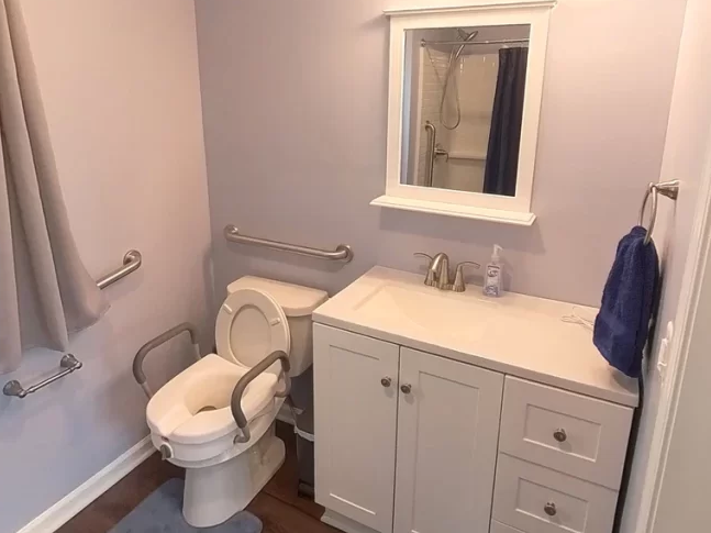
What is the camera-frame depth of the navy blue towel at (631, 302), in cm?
115.3
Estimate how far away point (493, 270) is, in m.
1.668
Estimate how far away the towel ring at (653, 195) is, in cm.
115.3
